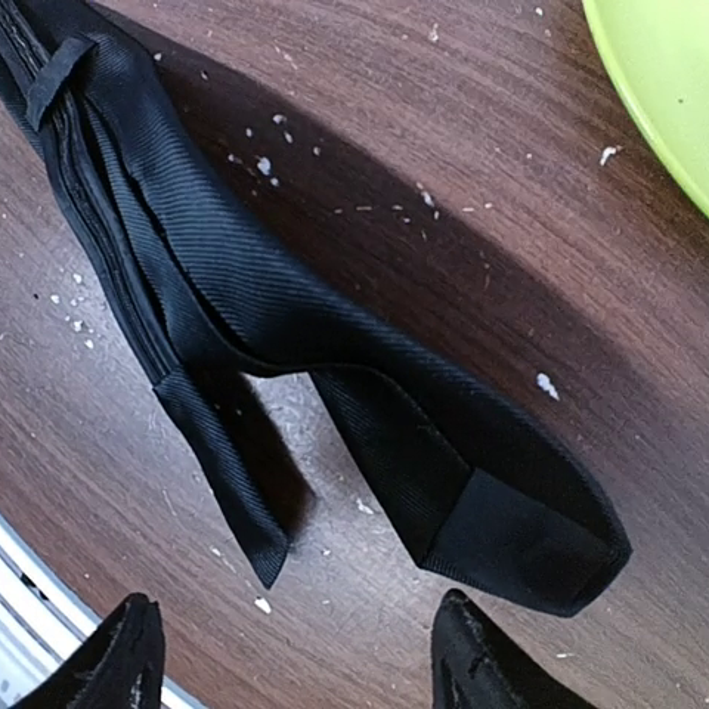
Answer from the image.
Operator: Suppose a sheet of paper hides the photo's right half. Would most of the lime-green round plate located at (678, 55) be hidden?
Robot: Yes
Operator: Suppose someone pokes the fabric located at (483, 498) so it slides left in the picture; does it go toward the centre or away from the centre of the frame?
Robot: Toward the centre
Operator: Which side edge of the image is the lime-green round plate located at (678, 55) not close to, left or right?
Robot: Left
